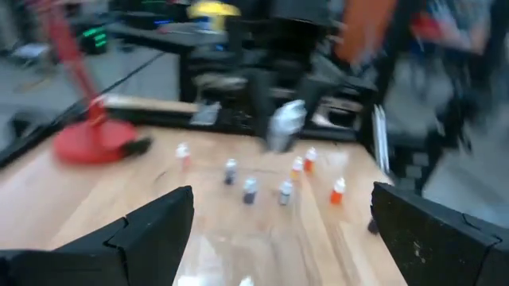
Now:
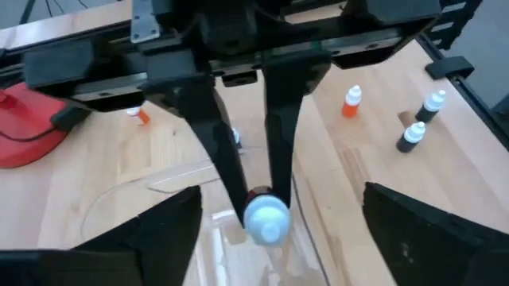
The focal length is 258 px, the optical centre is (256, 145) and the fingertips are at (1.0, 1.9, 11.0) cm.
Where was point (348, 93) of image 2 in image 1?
[336, 183]
